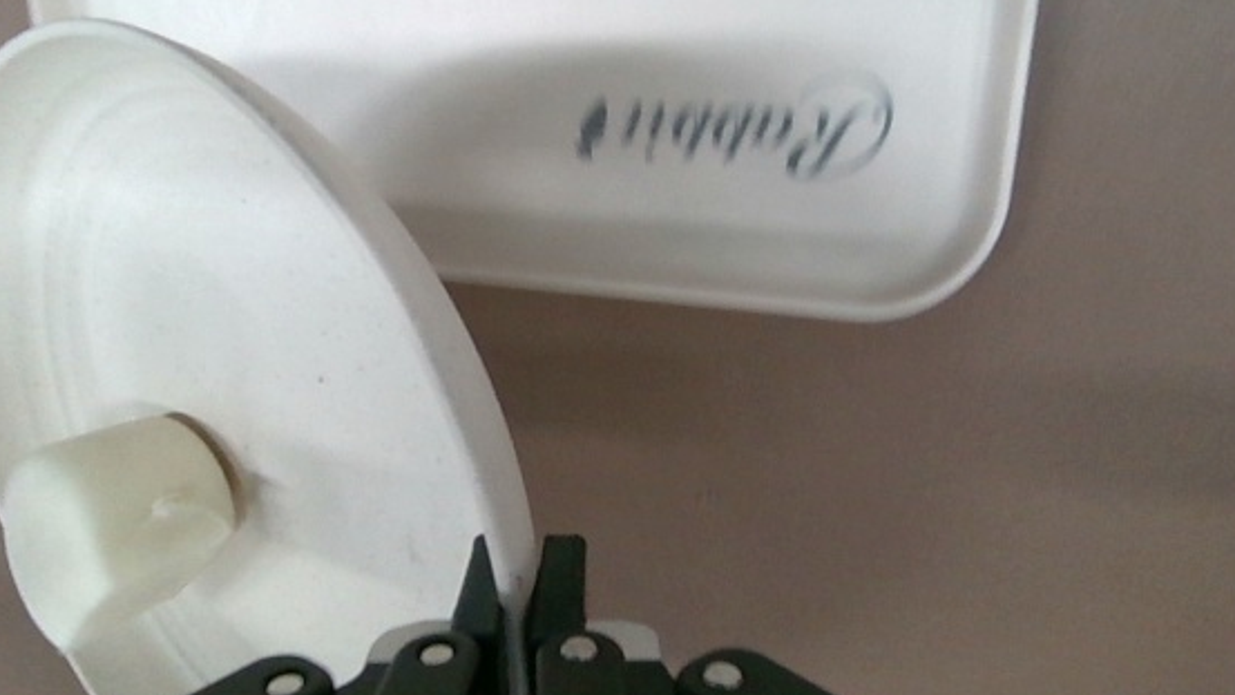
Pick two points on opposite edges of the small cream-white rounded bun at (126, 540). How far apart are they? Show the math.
Actual size ≈ 4.1 cm
Edges: (75, 438), (158, 604)
Size in the image = sqrt((158 - 75)^2 + (604 - 438)^2) = 186 px
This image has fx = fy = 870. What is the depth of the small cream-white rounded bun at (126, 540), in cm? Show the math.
Distance from the camera = focal length * actual size / size in the image = 870 * 4.1 / 186 = 19.2 cm
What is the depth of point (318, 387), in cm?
17.4
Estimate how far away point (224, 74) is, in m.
0.149
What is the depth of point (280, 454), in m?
0.188
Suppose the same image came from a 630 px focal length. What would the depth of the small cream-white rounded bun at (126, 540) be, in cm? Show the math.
Distance from the camera = focal length * actual size / size in the image = 630 * 4.1 / 186 = 13.9 cm
